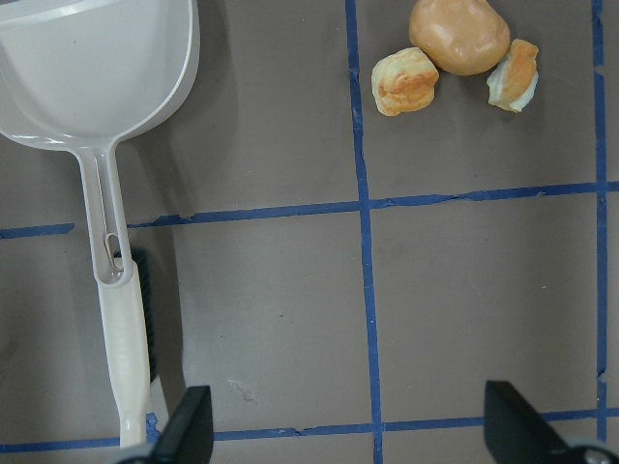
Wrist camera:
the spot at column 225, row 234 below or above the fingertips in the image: above
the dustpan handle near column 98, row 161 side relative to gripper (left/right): left
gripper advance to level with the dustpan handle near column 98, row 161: 250 mm
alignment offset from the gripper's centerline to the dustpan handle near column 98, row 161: left: 202 mm, up: 93 mm
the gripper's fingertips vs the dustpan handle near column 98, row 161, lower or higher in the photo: lower
